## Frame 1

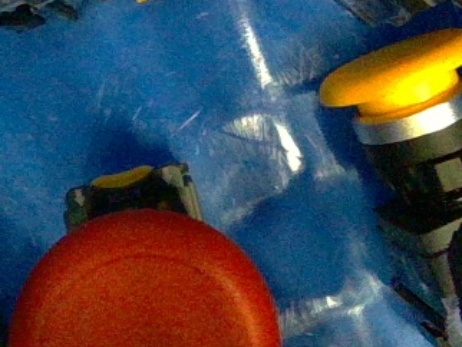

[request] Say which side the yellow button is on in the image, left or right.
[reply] right
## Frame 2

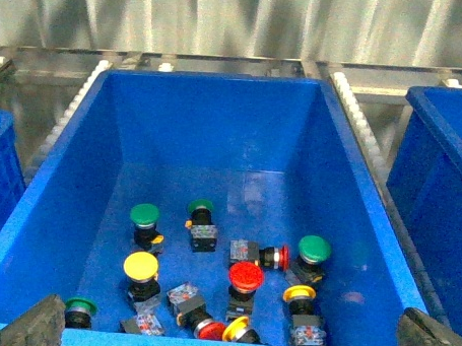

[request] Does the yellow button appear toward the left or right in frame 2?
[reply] left
